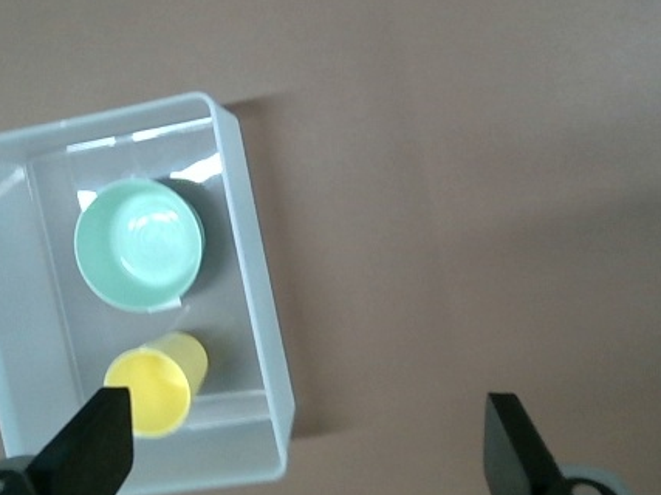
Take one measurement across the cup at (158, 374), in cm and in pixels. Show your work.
Actual size: about 7.1 cm
Edge pixels: (142, 347), (185, 419)
Size in pixels = sqrt((185 - 142)^2 + (419 - 347)^2) = 84 px
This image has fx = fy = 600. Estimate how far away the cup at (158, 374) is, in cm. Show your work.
Depth = focal length * actual size / size in pixels = 600 * 7.1 / 84 = 50.7 cm
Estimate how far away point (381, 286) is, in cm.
57.0
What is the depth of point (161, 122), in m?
0.550
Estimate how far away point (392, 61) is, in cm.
55.6
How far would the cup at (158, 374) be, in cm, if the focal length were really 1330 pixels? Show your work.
Depth = focal length * actual size / size in pixels = 1330 * 7.1 / 84 = 112.4 cm
